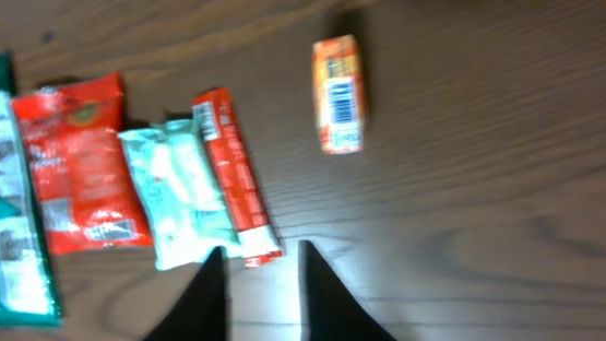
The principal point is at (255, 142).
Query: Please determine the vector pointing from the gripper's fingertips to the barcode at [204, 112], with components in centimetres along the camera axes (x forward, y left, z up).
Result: (21.1, 4.4, 6.1)
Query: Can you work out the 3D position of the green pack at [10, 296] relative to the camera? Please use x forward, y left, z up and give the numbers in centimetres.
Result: (39.0, 27.3, -17.1)
